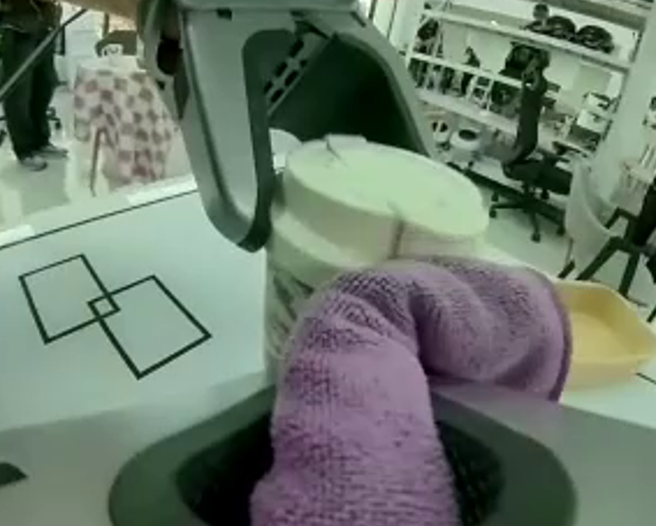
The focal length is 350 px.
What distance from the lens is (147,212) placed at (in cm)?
42.9

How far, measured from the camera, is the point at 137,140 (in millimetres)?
1756

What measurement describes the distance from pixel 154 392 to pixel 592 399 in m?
0.403

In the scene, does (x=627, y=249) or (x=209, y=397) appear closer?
(x=209, y=397)

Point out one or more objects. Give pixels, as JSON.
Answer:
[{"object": "purple knitted cloth", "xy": [374, 450]}, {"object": "container", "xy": [355, 202]}]

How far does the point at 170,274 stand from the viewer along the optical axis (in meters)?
0.357

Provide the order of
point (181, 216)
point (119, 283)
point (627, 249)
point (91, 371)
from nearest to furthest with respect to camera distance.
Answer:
point (91, 371) < point (119, 283) < point (181, 216) < point (627, 249)

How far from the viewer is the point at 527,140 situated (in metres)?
2.425

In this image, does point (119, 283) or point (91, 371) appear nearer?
point (91, 371)

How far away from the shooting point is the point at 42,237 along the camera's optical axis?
0.350 meters

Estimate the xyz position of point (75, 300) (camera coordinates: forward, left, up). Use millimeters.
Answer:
(303, 243, -43)

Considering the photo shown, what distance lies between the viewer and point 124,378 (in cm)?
25.8

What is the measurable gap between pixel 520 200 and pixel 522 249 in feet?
2.124

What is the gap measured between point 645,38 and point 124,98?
4.052m

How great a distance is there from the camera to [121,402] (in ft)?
0.799

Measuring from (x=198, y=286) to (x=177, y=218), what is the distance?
5.01 inches

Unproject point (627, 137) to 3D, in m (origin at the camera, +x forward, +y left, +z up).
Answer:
(2.402, -2.722, 1.031)

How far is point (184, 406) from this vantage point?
0.834 ft
